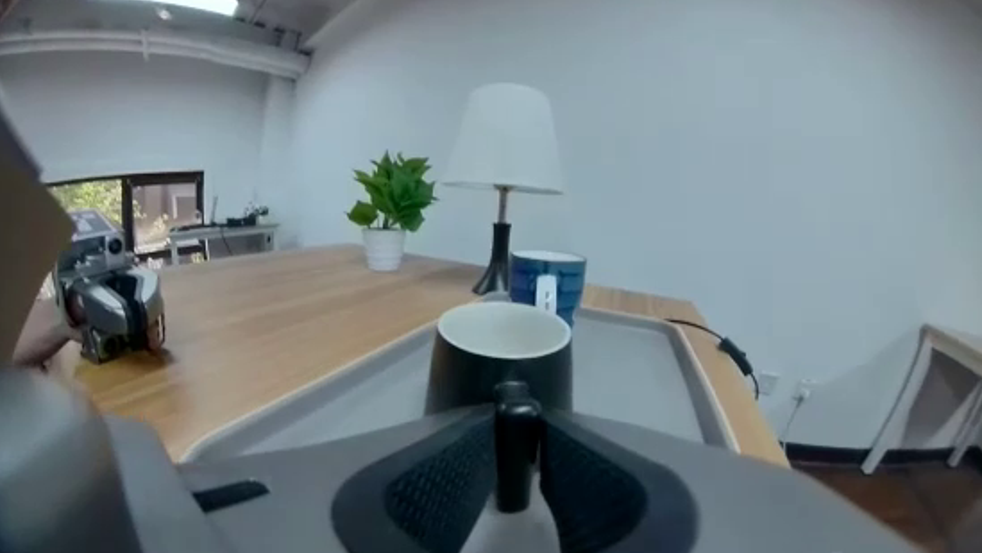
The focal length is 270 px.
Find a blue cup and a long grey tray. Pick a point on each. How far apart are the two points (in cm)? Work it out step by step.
Blue cup: at (548, 280), depth ≈ 23.1 cm
Long grey tray: at (635, 369), depth ≈ 24.3 cm
Offset in the image plane ≈ 12.5 cm
Depth offset = 24.3 - 23.1 = 1.2 cm
Straight-line distance = √(offset in the image plane² + depth offset²) = √(12.5² + 1.2²) = 12.6 cm
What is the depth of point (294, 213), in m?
2.093
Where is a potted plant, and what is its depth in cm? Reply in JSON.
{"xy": [397, 188], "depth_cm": 55.2}
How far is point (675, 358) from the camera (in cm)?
26.4
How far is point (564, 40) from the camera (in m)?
0.969
